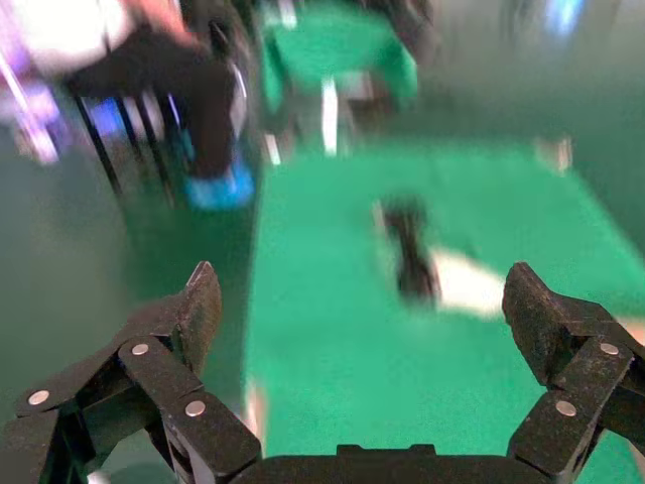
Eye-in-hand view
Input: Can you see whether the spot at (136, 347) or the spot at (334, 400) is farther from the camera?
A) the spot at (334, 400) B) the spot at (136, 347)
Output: A
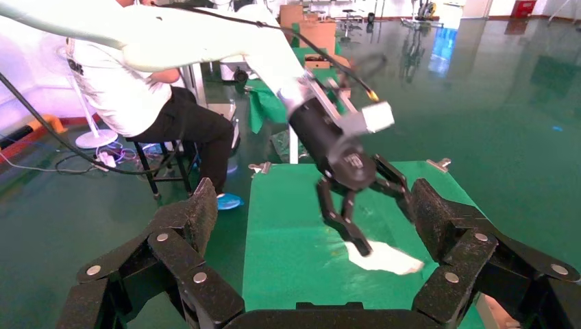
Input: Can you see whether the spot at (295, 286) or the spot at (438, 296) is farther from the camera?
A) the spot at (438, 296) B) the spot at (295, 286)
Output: B
